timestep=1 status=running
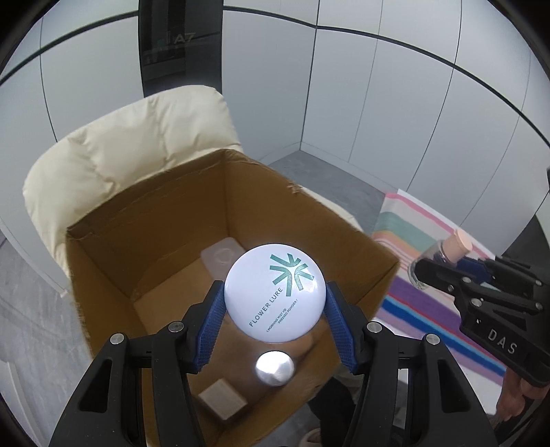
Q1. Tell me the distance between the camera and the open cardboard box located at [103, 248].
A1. 233 millimetres.

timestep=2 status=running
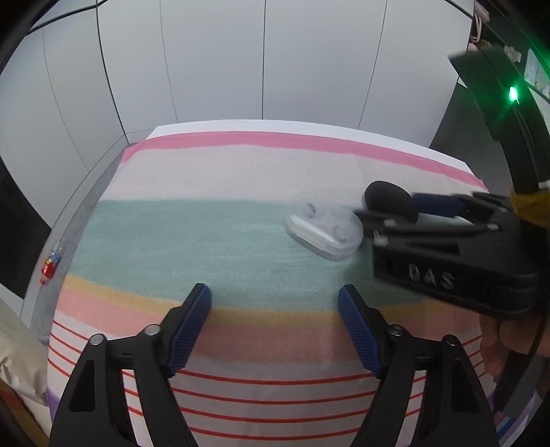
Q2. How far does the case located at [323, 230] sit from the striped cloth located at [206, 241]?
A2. 84 millimetres.

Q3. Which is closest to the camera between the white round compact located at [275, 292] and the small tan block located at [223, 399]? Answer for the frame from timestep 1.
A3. The white round compact.

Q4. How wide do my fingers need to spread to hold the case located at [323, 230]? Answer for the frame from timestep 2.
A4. 58 millimetres.

